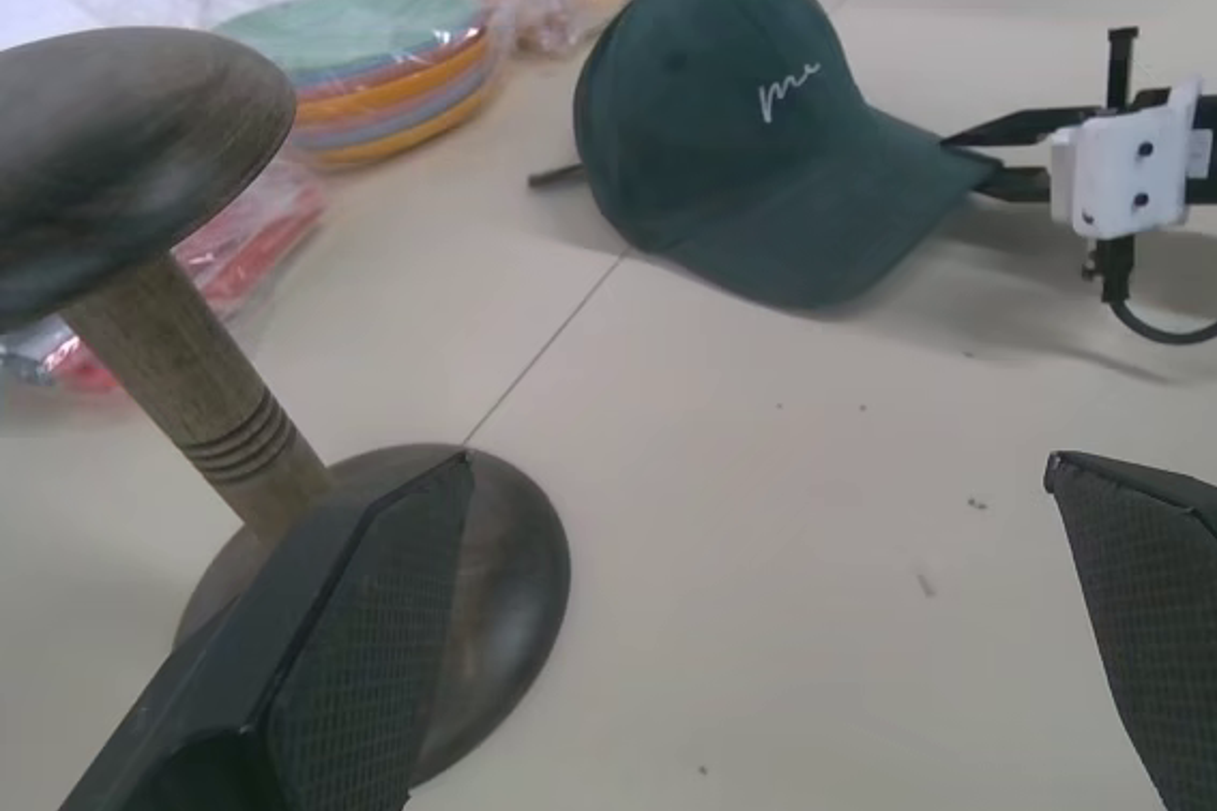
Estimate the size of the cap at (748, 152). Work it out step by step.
Physical size ≈ 14.1 cm
Endpoints: (658, 252), (843, 49)
Size in pixels = sqrt((843 - 658)^2 + (252 - 49)^2) = 275 px
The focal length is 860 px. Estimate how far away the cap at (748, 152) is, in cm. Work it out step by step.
Depth = focal length * physical size / size in pixels = 860 * 14.1 / 275 = 44.1 cm
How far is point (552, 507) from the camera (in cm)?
34.7
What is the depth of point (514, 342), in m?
0.43
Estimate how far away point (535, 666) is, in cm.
29.7
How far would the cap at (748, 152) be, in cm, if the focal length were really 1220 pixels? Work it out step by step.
Depth = focal length * physical size / size in pixels = 1220 * 14.1 / 275 = 62.6 cm
